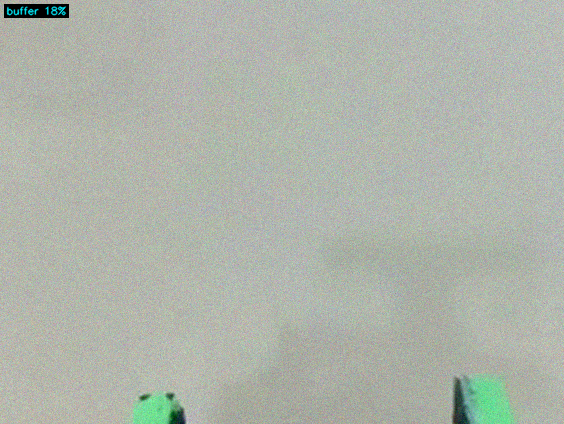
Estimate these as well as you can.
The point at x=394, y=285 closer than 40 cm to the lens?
Yes.
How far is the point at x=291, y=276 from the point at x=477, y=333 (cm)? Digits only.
7.6
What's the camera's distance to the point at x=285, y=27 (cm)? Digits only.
31.8
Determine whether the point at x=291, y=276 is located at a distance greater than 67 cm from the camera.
No.
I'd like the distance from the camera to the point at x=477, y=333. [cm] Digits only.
30.0
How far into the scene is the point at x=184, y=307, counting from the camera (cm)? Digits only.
30.7
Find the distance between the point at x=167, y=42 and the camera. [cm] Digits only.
32.1
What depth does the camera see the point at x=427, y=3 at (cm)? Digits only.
31.6
